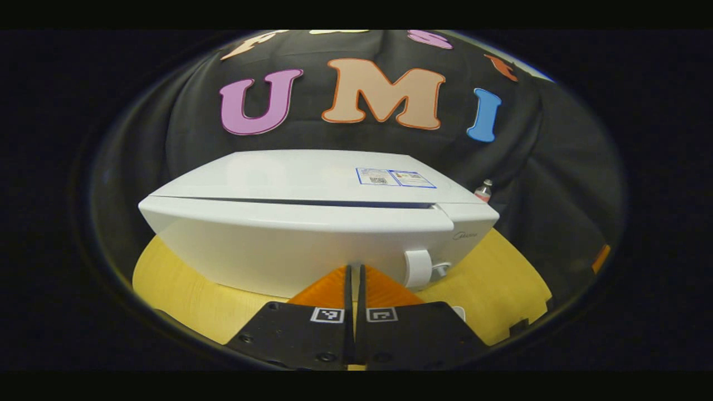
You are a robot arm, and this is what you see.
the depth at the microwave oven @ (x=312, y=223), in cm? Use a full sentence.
Along the camera's viewing axis, the microwave oven @ (x=312, y=223) is 11.2 cm out.

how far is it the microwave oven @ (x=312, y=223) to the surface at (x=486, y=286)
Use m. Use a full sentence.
From the microwave oven @ (x=312, y=223) to the surface at (x=486, y=286) it is 0.378 m.

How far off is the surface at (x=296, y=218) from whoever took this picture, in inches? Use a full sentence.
Relative to the camera, the surface at (x=296, y=218) sits at a depth of 4.5 in.

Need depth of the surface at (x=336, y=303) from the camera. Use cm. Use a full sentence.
The camera sees the surface at (x=336, y=303) at a depth of 8.5 cm.

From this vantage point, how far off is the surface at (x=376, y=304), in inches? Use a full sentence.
The camera is separated from the surface at (x=376, y=304) by 3.4 in.

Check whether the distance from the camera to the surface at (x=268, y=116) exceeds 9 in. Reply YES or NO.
YES.

